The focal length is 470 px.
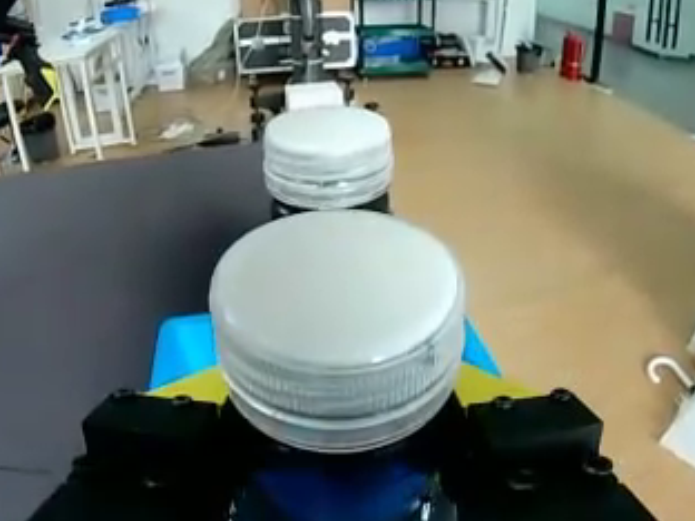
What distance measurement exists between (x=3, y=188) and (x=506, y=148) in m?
2.47

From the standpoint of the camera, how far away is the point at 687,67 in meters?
2.60

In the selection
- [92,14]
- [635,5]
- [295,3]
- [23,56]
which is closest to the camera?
[23,56]

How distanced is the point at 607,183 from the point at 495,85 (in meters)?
1.72

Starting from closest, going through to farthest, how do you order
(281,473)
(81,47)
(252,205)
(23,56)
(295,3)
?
1. (281,473)
2. (23,56)
3. (252,205)
4. (81,47)
5. (295,3)

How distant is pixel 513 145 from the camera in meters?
2.52

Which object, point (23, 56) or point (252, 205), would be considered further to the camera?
point (252, 205)

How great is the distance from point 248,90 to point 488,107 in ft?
5.98

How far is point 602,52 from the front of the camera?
3439 millimetres

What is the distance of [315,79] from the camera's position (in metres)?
2.46

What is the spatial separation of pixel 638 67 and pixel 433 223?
2.73 m

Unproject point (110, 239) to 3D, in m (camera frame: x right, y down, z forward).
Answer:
(-0.250, -0.015, 0.453)

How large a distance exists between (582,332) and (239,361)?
1527mm

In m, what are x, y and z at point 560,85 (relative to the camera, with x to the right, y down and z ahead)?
(1.828, -1.454, 3.541)

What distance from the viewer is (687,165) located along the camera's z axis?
2284 millimetres

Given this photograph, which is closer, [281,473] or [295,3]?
[281,473]

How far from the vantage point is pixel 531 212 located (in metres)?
1.96

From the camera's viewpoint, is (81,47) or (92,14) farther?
(92,14)

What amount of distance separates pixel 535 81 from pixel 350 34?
1643 millimetres

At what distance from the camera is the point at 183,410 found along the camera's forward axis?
8.2 centimetres

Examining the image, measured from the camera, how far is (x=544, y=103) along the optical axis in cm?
312.6

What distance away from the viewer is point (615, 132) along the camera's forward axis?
270.7cm

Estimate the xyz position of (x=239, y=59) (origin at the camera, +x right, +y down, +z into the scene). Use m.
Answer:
(-0.840, -1.515, 3.295)
